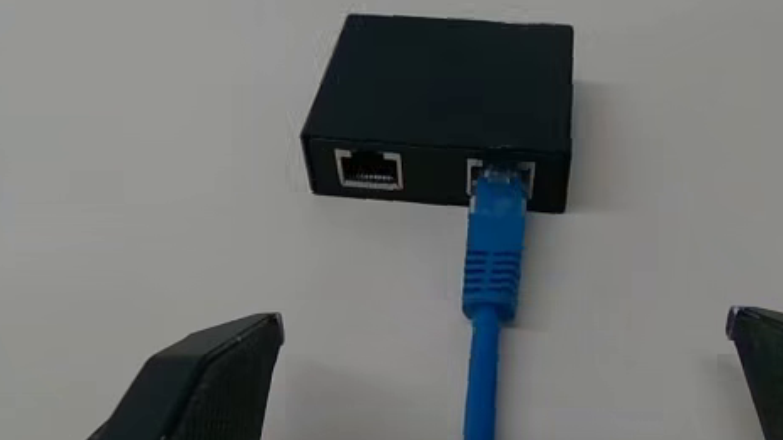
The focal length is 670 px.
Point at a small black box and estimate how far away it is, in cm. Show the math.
Location: (426, 100)
Endpoints: (315, 101), (571, 119)
Apparent size = sqrt((571 - 315)**2 + (119 - 101)**2) = 257 px
True size ~ 5.5 cm
Distance from the camera = focal length * true size / apparent size = 670 * 5.5 / 257 = 14.3 cm
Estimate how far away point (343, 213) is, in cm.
14.6
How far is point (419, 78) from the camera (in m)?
0.15
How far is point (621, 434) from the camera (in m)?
0.11
